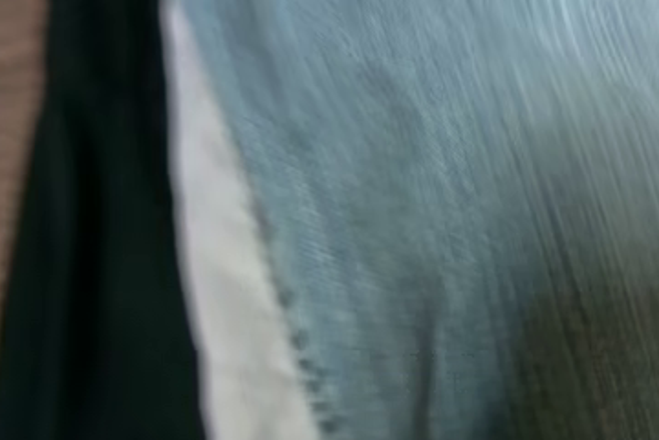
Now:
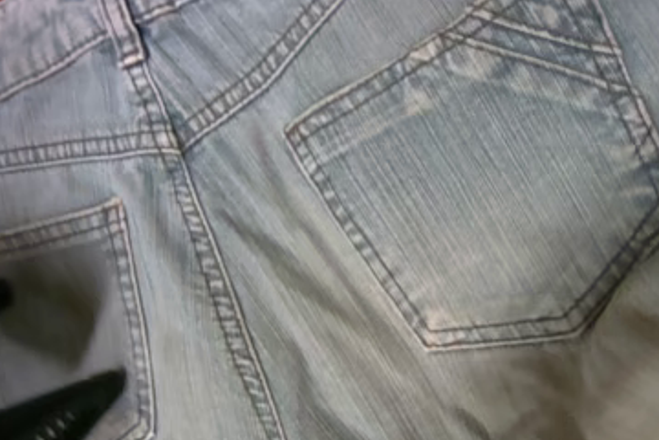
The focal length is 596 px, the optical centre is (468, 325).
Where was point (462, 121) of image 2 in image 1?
out of view
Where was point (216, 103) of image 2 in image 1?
out of view
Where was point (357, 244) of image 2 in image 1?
out of view
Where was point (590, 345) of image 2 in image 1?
out of view
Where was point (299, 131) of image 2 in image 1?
out of view
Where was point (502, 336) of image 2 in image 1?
out of view
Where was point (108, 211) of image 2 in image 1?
out of view
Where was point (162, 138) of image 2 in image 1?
out of view
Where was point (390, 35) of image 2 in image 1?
out of view
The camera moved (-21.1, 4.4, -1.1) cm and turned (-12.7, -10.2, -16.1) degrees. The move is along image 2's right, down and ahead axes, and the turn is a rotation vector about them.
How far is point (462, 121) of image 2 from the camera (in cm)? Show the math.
Same point in image 1: out of view, so can't triangulate
Depth ≈ 23.4 cm
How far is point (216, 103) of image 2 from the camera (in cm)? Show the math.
Same point in image 1: out of view, so can't triangulate
Depth ≈ 25.7 cm
